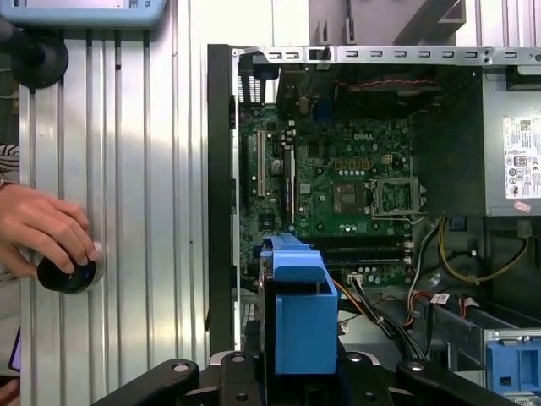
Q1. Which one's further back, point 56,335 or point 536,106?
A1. point 56,335

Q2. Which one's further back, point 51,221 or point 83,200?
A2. point 83,200

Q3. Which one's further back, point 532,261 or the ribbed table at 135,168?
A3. the ribbed table at 135,168

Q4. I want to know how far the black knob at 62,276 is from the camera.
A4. approximately 0.409 metres

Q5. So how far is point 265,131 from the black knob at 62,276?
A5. approximately 0.313 metres

